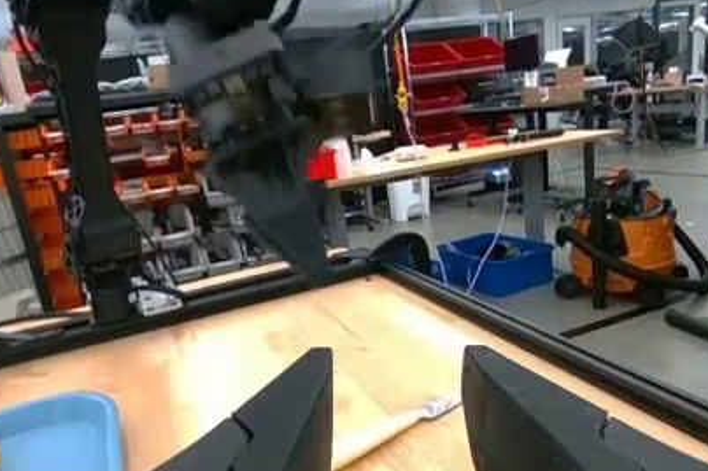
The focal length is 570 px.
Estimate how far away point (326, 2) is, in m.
4.59
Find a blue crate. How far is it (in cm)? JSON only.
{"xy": [510, 275], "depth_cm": 288.8}
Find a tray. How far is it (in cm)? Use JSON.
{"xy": [55, 433], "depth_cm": 50.2}
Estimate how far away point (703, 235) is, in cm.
299.2
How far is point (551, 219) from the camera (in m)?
3.56
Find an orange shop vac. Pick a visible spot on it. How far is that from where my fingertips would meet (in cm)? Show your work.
Where the fingertips would meet: pixel (395, 366), depth ≈ 10.9 cm
Orange shop vac: pixel (621, 233), depth ≈ 242.5 cm
Ahead = object depth - fingertip depth = 242.5 - 10.9 = 231.6 cm
Right of the fingertips ≈ 119.5 cm
Down from the fingertips ≈ -17.5 cm
Straight-line distance = sqrt(ahead^2 + right^2 + down^2) = sqrt(231.6^2 + 119.5^2 + (-17.5)^2) = 261.2 cm
